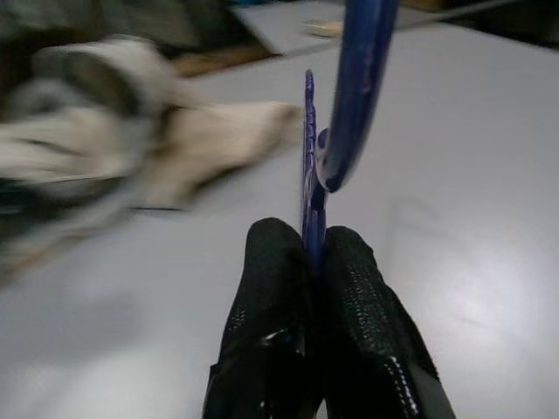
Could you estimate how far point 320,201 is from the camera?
0.278 feet

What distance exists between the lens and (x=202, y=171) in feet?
1.095

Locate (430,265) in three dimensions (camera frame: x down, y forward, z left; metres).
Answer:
(0.037, 0.227, -0.098)

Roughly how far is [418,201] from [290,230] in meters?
0.221

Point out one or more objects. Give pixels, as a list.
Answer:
- hanger (358, 78)

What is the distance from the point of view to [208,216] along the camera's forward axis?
30.3cm

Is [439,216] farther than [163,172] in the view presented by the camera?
No

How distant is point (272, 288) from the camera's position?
65mm

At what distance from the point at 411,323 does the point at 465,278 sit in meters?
0.175

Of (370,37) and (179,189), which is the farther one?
(179,189)

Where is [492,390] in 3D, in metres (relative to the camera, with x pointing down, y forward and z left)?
(0.084, 0.164, -0.100)

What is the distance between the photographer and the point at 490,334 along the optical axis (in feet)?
0.605

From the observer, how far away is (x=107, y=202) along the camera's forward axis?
32.8 cm

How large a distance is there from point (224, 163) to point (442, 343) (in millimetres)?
237

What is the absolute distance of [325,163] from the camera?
0.060 meters

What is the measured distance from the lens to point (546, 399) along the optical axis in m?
0.159

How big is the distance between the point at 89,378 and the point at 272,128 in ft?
0.909

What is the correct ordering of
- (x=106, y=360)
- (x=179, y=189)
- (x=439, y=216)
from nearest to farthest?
(x=106, y=360) < (x=439, y=216) < (x=179, y=189)
